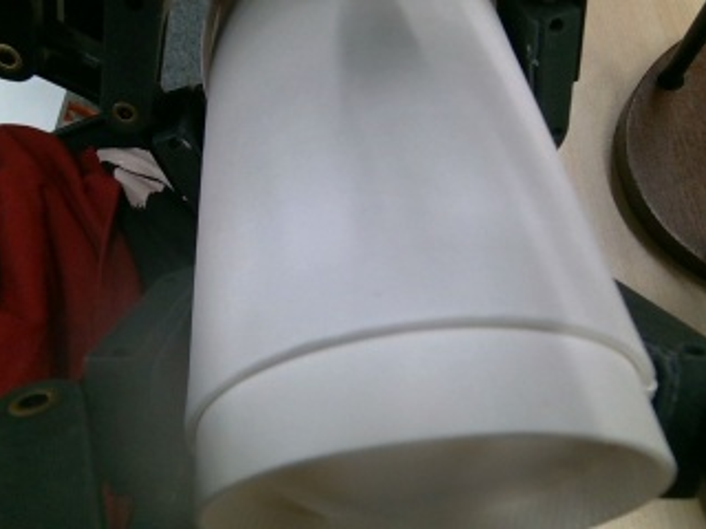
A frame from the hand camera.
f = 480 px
<question>In this picture, how far from the camera is the spot at pixel (587,38)? Round it. Say it as you would aloud.</question>
<answer>twenty centimetres</answer>
<question>From this vantage point, how far off is the spot at pixel (206,142)? Round it. Say it as you would aloud.</question>
<answer>eight centimetres</answer>
<question>Report the depth value at the spot at pixel (444,122). Round it. Say it as you would aloud.</question>
<answer>six centimetres</answer>
<question>Need the closer of the spot at pixel (193,153) and the spot at pixel (676,384) to the camera.</question>
<answer>the spot at pixel (676,384)</answer>
<question>Would you say the spot at pixel (298,371) lies more than 10 centimetres from where the camera is? Reply YES or NO.</question>
<answer>NO</answer>
<question>how far away is the spot at pixel (298,371) from the spot at pixel (676,384)
Round it. Say it as you would aloud.</question>
<answer>five centimetres</answer>
<question>Looking at this photo, what's the depth of the spot at pixel (5,327)? Round it. Say it as you would aloud.</question>
<answer>twenty centimetres</answer>
